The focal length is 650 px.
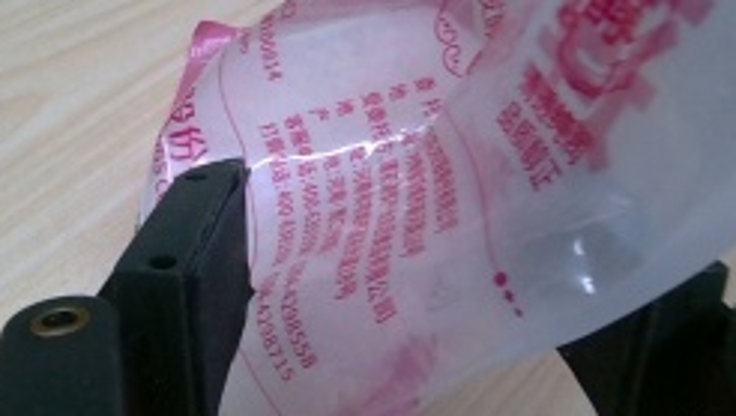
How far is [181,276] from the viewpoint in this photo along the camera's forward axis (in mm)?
70

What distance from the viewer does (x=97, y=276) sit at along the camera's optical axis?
167 mm

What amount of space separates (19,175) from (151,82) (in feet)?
0.163

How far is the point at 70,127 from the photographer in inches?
7.65

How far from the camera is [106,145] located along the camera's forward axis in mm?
192

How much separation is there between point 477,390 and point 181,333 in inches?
4.10

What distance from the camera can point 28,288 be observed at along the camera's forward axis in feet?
0.538

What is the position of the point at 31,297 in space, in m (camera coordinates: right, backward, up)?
(-0.086, -0.163, -0.023)

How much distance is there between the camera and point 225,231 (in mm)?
84

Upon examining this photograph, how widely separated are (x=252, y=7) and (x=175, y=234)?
0.171 m

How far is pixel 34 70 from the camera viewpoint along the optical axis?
0.206m

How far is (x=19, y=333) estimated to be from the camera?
0.066m

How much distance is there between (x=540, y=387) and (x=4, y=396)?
0.132 metres

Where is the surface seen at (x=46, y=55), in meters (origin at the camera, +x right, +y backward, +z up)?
(-0.106, -0.210, 0.050)

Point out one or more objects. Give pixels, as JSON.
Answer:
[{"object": "printed plastic bag", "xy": [495, 136]}]
